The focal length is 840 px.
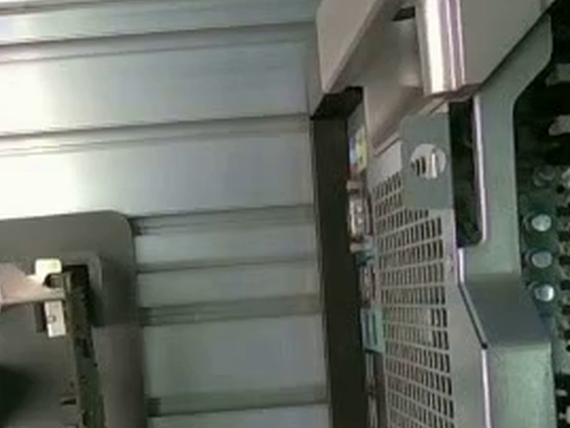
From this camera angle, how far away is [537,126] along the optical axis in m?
0.357

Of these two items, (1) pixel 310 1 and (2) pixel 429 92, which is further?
(1) pixel 310 1

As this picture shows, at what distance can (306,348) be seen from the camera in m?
0.361

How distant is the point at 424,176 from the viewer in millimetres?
220

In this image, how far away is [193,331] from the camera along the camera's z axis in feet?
1.180

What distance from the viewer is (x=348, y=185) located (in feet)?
1.138

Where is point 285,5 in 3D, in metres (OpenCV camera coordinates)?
(-0.001, -0.089, 0.374)

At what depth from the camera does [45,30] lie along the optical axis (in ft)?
1.200

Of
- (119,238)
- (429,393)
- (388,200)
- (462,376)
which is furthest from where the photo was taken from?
(119,238)

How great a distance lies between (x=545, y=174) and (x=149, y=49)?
0.175 meters

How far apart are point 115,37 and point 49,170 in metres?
0.064

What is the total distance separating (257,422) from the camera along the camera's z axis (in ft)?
1.172

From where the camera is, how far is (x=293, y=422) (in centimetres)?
35.8

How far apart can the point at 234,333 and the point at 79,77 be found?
0.130 m

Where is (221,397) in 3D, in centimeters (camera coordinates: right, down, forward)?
(-2.8, 8.0, 35.7)

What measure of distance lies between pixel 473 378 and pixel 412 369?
63 mm

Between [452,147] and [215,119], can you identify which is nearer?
[452,147]

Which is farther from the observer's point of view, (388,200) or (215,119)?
(215,119)

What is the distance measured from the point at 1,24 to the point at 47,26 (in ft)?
0.067

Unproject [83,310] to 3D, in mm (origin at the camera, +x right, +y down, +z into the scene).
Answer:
(-73, 35, 298)

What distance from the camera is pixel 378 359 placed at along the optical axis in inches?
12.65

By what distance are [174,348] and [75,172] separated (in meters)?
0.088

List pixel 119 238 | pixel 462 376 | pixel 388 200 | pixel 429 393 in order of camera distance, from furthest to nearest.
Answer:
pixel 119 238 → pixel 388 200 → pixel 429 393 → pixel 462 376
